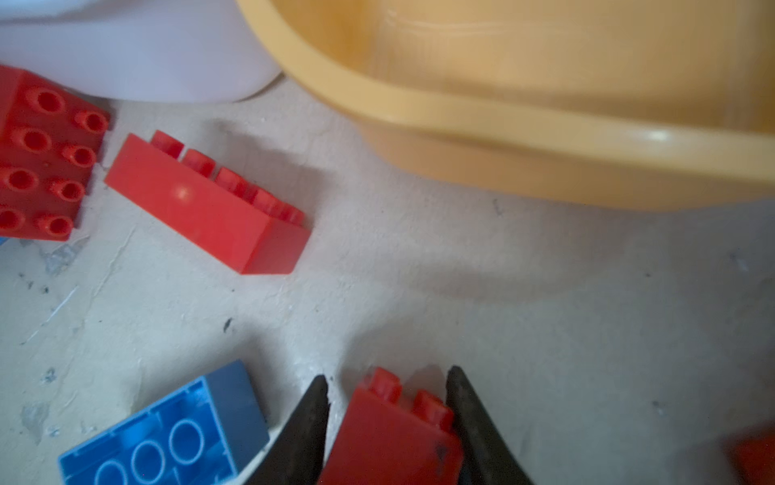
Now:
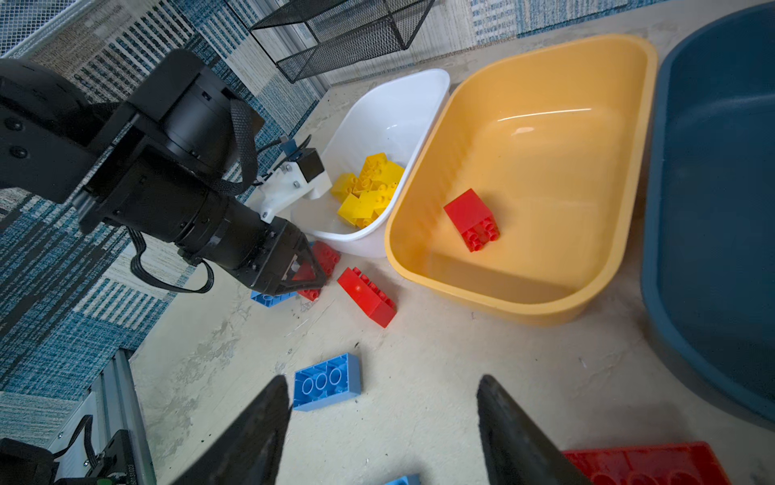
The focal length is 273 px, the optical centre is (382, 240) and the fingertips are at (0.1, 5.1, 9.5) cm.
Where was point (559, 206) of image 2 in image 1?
out of view
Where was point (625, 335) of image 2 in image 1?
out of view
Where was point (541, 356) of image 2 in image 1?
[657, 265]
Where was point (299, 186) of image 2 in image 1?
out of view
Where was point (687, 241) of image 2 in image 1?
out of view
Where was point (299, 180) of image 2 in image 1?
out of view
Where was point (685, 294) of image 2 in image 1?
out of view
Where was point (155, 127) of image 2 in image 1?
out of view
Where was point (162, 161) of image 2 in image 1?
out of view
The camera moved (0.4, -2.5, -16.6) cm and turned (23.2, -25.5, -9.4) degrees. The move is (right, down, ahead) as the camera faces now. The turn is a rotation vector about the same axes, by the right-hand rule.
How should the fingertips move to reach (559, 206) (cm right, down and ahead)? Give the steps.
Match in image 1: out of view, so can't triangulate
Depth by eye ~ 24.4 cm
Right of the camera = (x - centre x) * depth / focal length = (559 - 382) * 24.4 / 273 = 15.8 cm
Down from the camera = (y - centre y) * depth / focal length = (206 - 240) * 24.4 / 273 = -3.0 cm
Offset = (right, down, depth) - fingertips = (15.8, -3.0, 24.4) - (0.1, 5.1, 9.5) = (15.7, -8.1, 14.9) cm
If I closed now, would that point be between the fingertips? no
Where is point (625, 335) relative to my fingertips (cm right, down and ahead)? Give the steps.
Match in image 1: out of view, so can't triangulate
Depth by eye ~ 18.1 cm
Right of the camera ~ 16.2 cm
Down from the camera ~ 5.9 cm
Offset = (right, down, depth) - fingertips = (16.2, 5.9, 18.1) - (0.1, 5.1, 9.5) = (16.1, 0.8, 8.6) cm
If I closed now, would that point be between the fingertips? no
